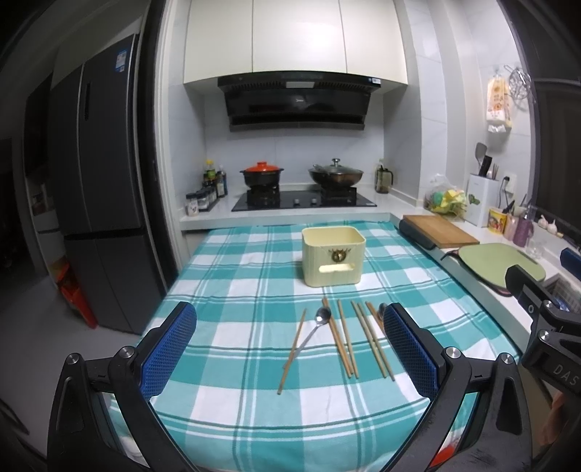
Operator: Compare the depth of the fridge @ x=98, y=203 and the teal checked tablecloth @ x=236, y=320; which is closer to the camera? Format: JSON
Robot: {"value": "teal checked tablecloth"}
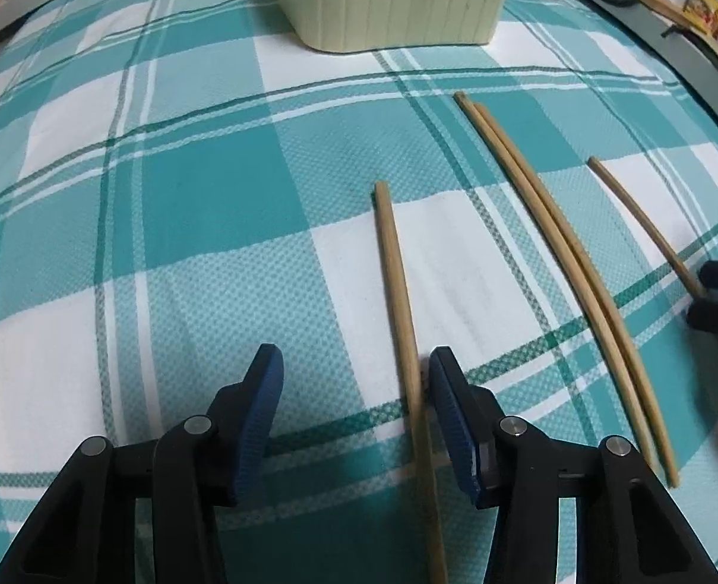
Operator: Compare the depth of the teal plaid desk cloth @ x=178, y=176 and the spot at pixel x=280, y=479; which is closer to the camera? Format: JSON
Robot: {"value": "spot at pixel x=280, y=479"}
